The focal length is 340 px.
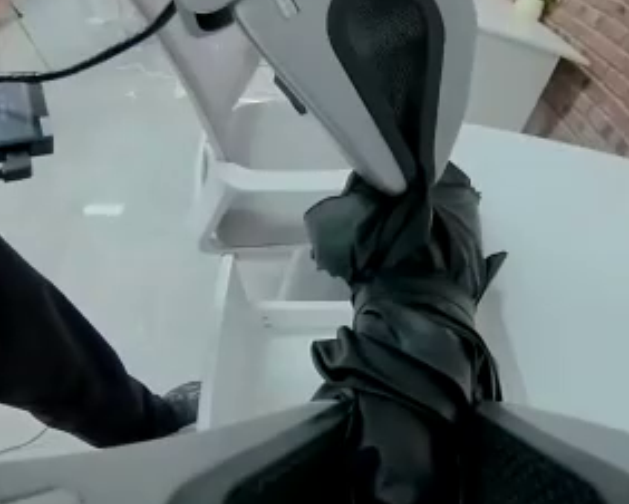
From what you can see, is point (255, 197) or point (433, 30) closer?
point (433, 30)

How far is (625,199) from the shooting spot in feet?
0.927

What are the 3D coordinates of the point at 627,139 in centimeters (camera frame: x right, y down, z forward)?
(77.3, -29.5, 58.7)

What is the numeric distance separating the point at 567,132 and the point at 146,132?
182.6 cm

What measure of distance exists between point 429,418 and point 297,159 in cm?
74.6

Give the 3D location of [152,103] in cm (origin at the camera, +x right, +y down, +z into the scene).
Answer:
(-91.1, -78.0, 178.2)

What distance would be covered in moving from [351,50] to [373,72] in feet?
0.060

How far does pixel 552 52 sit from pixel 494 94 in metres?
0.211

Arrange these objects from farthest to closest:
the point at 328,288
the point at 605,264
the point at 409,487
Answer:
1. the point at 328,288
2. the point at 605,264
3. the point at 409,487

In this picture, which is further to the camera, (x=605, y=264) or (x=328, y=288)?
(x=328, y=288)

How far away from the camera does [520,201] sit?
10.99 inches

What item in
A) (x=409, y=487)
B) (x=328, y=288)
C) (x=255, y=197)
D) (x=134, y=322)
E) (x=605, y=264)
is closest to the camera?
(x=409, y=487)

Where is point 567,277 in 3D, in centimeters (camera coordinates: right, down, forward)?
(21.3, 2.4, 23.4)

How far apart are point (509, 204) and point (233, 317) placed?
0.380 metres

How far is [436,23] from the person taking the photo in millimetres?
116

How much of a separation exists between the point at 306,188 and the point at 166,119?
1522 mm

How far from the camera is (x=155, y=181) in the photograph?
1.456 metres

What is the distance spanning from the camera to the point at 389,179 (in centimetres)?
13.8

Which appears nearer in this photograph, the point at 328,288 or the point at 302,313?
the point at 302,313

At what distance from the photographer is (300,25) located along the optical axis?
0.357 feet

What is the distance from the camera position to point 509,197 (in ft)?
0.925

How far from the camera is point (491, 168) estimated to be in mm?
301

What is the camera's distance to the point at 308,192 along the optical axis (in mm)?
523
